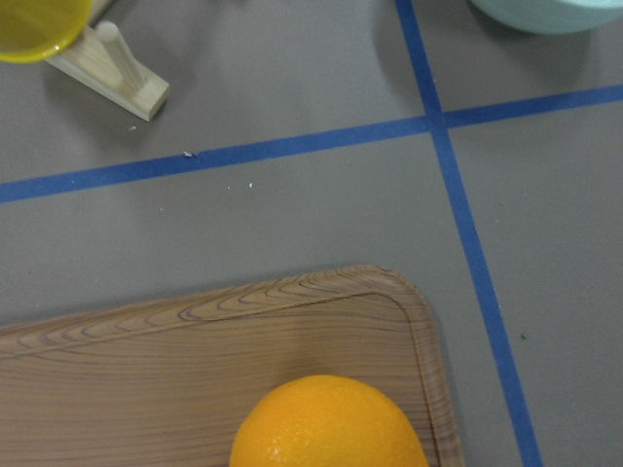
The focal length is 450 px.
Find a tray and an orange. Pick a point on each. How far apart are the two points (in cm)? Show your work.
Tray: pixel (152, 383), depth ≈ 20.0 cm
Orange: pixel (323, 420), depth ≈ 16.0 cm
Difference in the image plane ≈ 7.5 cm
Depth difference = 20.0 - 16.0 = 4.0 cm
Distance = √(difference in the image plane² + depth difference²) = √(7.5² + 4.0²) = 8.5 cm
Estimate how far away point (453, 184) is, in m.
0.245
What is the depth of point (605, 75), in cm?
26.8
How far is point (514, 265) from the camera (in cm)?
24.0
